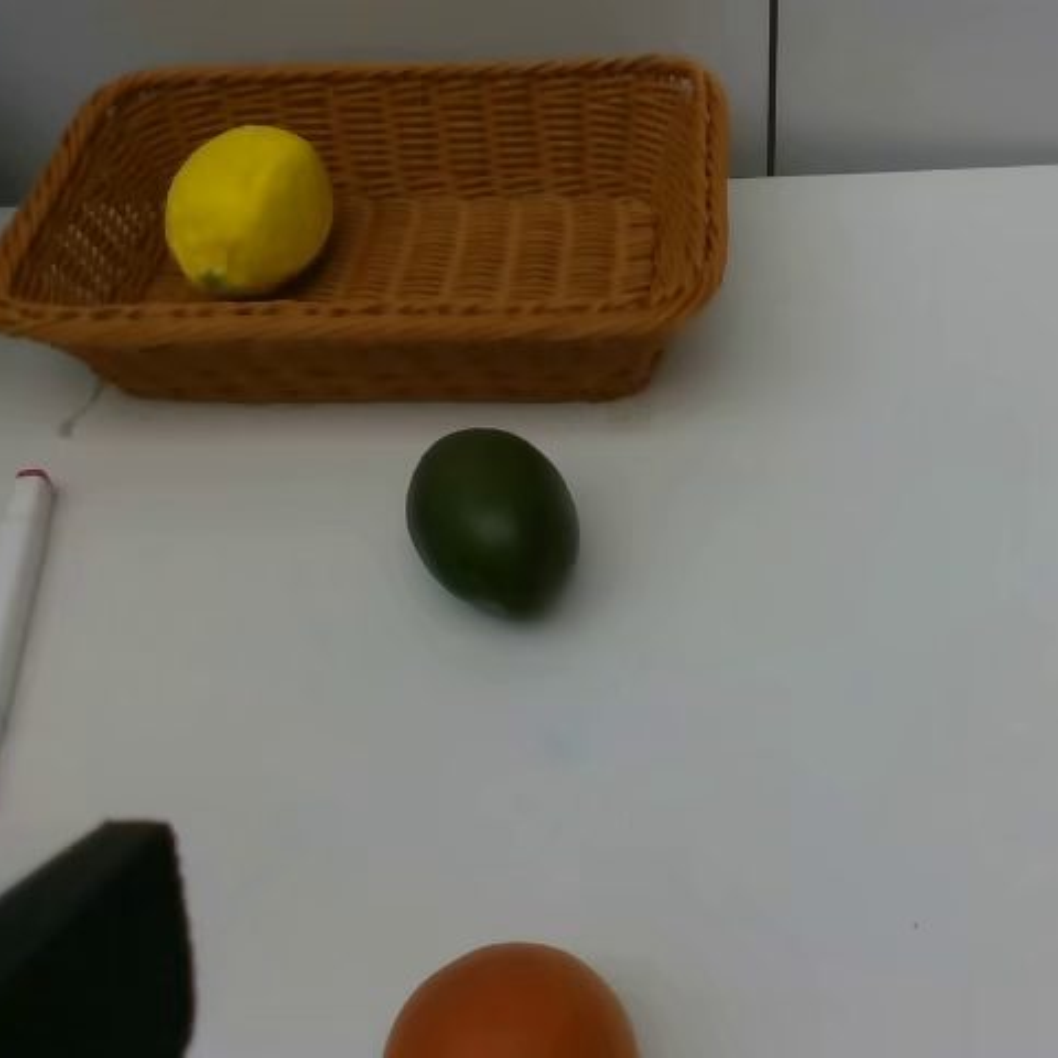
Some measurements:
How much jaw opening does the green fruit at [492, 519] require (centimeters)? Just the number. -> 6.7
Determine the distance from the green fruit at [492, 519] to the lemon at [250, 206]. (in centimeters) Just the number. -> 23.2
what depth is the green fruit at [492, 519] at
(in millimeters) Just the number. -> 458
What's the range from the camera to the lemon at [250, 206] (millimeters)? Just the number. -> 596
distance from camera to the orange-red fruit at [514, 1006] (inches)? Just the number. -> 13.2
